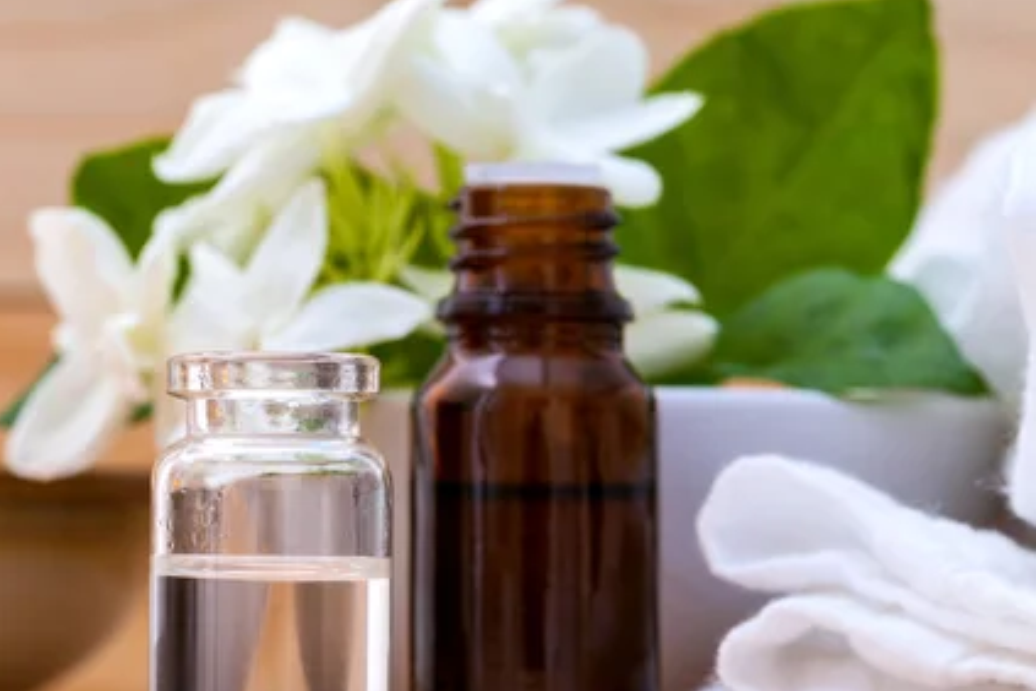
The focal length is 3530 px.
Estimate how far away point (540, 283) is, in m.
0.36
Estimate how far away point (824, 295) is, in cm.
38.8
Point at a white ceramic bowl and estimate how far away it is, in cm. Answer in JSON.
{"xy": [748, 427], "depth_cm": 38.5}
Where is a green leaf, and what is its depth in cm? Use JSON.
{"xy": [794, 148], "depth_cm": 40.7}
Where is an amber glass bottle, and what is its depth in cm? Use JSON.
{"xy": [535, 498], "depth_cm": 35.8}
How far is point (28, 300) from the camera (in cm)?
52.6
